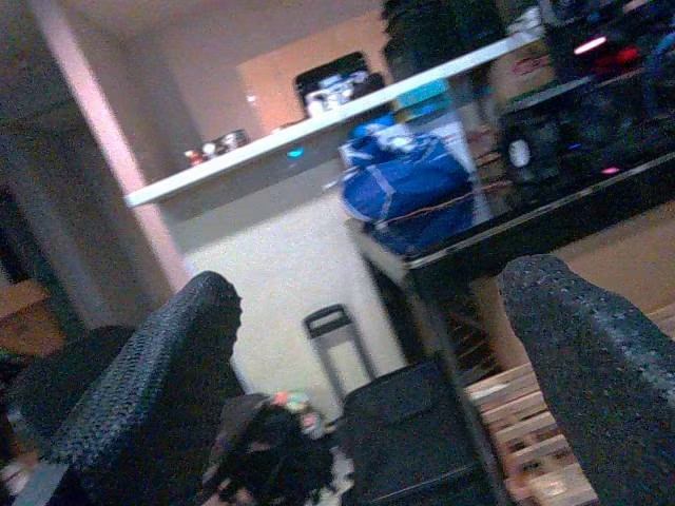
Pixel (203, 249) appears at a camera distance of 121 cm.
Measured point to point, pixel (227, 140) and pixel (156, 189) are 23 cm apart.
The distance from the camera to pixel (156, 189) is 105 cm.
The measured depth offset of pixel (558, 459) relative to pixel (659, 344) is 48 cm.
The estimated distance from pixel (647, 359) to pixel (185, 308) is 8 cm.
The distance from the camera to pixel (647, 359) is 6 cm.
